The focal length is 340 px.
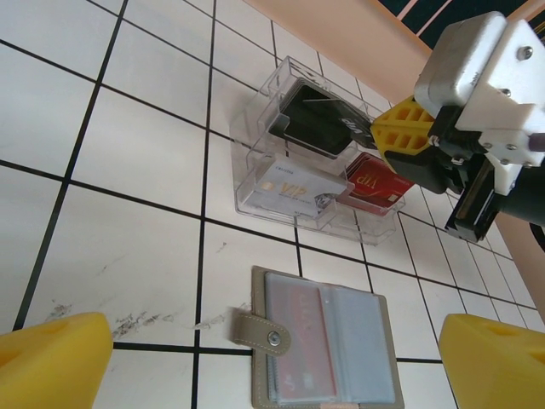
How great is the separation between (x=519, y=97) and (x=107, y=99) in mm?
275

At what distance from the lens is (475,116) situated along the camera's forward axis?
0.14m

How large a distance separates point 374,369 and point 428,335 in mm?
125

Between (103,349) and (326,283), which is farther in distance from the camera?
(326,283)

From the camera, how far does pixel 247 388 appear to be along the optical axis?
0.23 metres

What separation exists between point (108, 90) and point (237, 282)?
18.9cm

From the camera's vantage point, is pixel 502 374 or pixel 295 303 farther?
pixel 295 303

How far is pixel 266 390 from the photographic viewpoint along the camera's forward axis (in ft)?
0.75

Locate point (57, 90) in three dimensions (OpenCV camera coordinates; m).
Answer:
(-0.159, -0.086, 0.248)

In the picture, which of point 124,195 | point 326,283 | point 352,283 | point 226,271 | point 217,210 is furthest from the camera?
point 352,283

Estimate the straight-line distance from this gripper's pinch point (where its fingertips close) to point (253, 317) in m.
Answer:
0.15

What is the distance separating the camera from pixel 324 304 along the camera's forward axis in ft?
0.97

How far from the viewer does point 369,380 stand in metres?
0.28

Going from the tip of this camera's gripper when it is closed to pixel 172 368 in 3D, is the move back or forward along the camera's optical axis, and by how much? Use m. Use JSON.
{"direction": "forward", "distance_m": 0.111}

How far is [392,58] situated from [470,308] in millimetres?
466

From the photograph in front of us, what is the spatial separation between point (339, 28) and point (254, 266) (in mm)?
492

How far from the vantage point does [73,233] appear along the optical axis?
8.17 inches

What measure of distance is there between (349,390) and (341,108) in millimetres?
235

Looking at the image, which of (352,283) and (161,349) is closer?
(161,349)

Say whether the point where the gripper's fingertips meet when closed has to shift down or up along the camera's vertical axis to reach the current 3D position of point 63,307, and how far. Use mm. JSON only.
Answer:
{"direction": "down", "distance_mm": 22}

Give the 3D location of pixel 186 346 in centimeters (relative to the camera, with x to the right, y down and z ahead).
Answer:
(-5.4, 9.0, 21.6)

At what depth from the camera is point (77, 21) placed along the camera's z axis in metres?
0.29

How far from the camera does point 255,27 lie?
1.610 ft

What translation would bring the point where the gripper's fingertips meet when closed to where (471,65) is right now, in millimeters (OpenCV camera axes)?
(82, -93, 45)

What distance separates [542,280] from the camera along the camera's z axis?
66.7 cm

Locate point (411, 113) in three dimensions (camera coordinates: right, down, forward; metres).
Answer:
(0.096, -0.063, 0.229)

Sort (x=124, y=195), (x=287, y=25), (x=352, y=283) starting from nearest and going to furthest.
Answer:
(x=124, y=195)
(x=352, y=283)
(x=287, y=25)
